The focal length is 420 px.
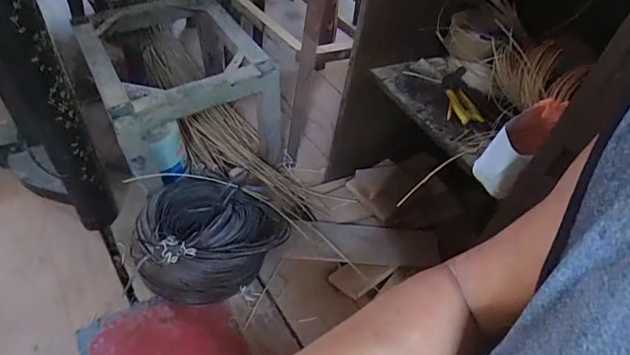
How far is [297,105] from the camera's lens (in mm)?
1223

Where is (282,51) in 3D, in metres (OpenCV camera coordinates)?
(-0.082, -0.322, 1.082)

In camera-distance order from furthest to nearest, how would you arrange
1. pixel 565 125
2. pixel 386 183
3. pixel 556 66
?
pixel 386 183
pixel 556 66
pixel 565 125

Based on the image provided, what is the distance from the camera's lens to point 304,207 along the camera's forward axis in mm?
1077

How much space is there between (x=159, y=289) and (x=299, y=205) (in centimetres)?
38.1

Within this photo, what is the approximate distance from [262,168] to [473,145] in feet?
1.893

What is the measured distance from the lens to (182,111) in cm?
92.8

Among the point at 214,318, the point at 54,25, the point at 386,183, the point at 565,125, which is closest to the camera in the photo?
the point at 565,125

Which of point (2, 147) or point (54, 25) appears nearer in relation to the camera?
point (2, 147)

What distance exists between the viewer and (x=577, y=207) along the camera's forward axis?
24.5 cm

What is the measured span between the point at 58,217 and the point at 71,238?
3.04 inches

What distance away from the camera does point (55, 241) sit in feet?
3.368

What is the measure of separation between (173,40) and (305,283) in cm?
95.0

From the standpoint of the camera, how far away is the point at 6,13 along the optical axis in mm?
682

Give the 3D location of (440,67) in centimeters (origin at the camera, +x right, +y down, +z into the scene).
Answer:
(28.7, -25.1, 96.8)

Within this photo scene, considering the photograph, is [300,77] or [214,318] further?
[300,77]

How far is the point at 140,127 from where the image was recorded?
2.975ft

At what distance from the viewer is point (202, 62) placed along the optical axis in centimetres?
153.5

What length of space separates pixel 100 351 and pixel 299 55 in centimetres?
78.7

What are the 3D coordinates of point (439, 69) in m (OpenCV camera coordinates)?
(0.284, -0.246, 0.964)

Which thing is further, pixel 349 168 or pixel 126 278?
pixel 349 168

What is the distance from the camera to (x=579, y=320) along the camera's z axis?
0.713 feet

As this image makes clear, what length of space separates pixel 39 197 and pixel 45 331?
1.214ft
